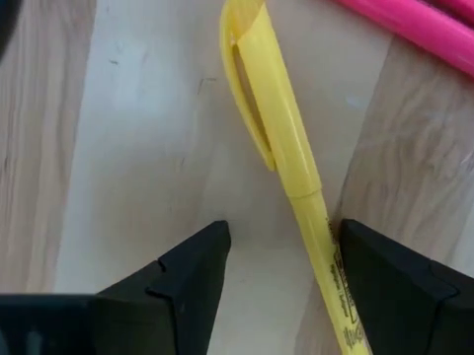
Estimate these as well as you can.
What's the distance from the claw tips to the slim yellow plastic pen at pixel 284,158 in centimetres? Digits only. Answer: 3.2
